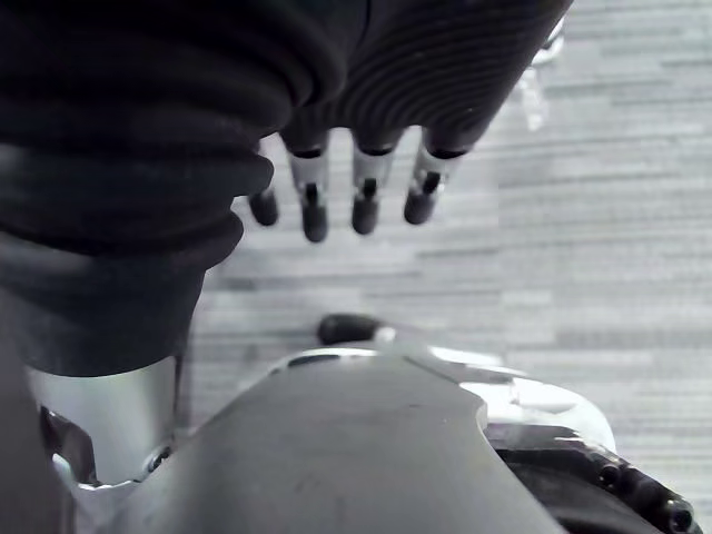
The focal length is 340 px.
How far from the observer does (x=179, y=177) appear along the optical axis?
0.04 metres

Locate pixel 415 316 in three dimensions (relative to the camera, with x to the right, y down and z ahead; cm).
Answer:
(11.1, 5.8, 54.2)

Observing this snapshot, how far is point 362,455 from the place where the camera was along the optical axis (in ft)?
0.20

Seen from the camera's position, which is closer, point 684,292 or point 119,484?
point 119,484

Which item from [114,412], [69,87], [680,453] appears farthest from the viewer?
[680,453]

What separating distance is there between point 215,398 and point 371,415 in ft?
1.87

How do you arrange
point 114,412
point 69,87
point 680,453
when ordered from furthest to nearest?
point 680,453, point 114,412, point 69,87

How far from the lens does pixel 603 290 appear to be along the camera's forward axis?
51.9 cm

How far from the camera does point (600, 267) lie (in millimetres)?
523

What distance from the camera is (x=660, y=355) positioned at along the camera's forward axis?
502mm

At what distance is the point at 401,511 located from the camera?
0.07 meters

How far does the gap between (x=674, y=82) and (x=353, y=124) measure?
0.77 m

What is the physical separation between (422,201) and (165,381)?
0.447ft

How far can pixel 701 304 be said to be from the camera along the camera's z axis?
509 millimetres

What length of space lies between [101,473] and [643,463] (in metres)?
0.68

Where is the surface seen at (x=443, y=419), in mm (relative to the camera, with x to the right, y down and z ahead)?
(19, 28, 67)

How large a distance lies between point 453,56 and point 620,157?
658mm

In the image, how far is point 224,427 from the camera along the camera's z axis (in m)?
0.06

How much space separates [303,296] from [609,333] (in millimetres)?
482

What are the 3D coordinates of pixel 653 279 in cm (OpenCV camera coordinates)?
(47.7, -0.1, 51.8)

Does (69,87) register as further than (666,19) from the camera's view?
No

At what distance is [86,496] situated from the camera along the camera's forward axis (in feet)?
0.23

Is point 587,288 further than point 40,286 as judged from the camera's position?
Yes
